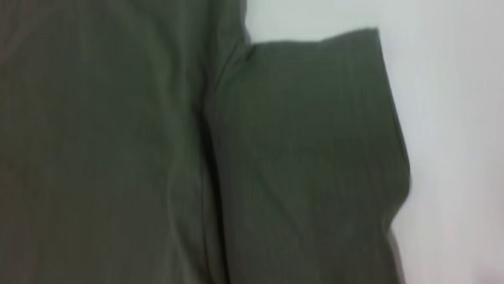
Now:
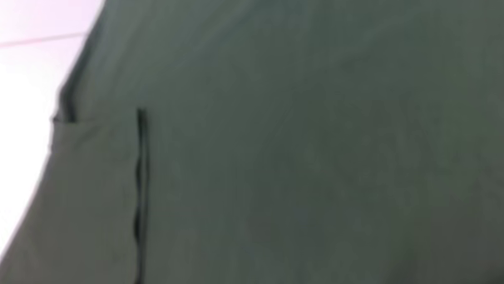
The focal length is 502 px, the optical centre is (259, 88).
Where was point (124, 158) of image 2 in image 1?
out of view
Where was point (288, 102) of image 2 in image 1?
out of view
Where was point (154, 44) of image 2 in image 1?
out of view
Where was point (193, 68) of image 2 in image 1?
out of view
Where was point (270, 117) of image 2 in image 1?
out of view
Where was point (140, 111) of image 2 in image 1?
out of view
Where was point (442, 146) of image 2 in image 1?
[73, 119]
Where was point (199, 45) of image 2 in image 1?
out of view
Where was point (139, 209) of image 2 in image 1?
out of view
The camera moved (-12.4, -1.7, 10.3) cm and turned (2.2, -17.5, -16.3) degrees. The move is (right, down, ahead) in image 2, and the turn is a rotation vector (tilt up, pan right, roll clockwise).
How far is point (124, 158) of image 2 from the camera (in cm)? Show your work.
In image 1: out of view, so can't triangulate
Depth ~ 40.1 cm
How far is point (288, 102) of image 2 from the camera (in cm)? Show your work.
In image 1: out of view, so can't triangulate
Depth ~ 35.2 cm
